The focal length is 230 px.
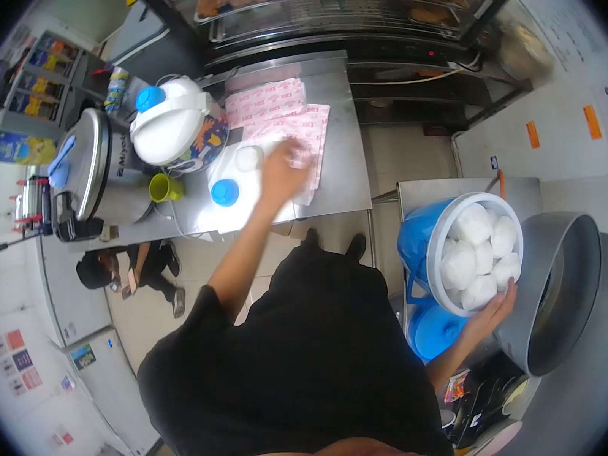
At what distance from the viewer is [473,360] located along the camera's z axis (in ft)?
2.327

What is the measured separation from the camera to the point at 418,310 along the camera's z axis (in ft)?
2.182

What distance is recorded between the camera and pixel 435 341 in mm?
621

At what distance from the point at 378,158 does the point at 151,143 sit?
4.690 ft

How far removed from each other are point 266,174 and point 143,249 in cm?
136.0

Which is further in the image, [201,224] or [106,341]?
[106,341]

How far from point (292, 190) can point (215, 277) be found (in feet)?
0.681

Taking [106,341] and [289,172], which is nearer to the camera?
[289,172]

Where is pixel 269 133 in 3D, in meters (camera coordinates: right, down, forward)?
(-0.110, -0.299, 0.692)

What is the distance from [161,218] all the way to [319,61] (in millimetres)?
786

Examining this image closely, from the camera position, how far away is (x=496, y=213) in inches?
13.95

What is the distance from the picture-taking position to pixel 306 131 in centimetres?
67.5

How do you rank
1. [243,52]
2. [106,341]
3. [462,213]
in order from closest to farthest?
1. [462,213]
2. [243,52]
3. [106,341]

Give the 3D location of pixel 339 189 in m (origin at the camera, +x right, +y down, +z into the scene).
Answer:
(0.104, -0.112, 0.669)

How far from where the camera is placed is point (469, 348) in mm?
331

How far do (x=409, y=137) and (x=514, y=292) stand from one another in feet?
4.670

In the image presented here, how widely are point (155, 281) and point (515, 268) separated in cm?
211.8

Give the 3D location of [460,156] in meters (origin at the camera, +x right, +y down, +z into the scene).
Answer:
(1.053, -0.488, 1.270)

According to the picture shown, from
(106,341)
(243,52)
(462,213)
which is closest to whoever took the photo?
(462,213)

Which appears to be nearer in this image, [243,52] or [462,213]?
[462,213]

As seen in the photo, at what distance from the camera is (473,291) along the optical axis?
35.2 centimetres

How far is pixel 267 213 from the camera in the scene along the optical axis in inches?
16.01

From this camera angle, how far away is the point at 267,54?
60.2 centimetres
